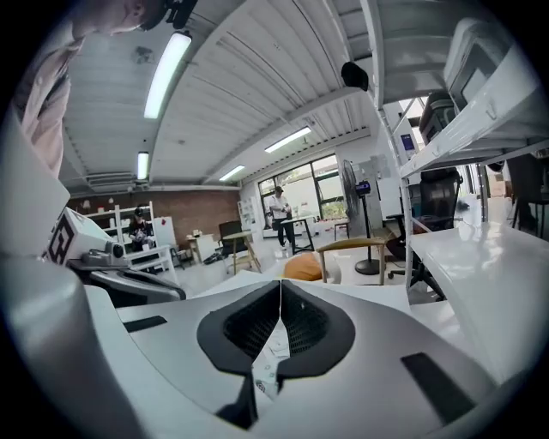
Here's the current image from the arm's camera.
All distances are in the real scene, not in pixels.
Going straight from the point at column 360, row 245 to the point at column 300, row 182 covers 4.2 meters.
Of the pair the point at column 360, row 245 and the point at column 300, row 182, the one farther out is the point at column 300, row 182.
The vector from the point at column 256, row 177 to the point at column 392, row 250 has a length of 5.1 meters.
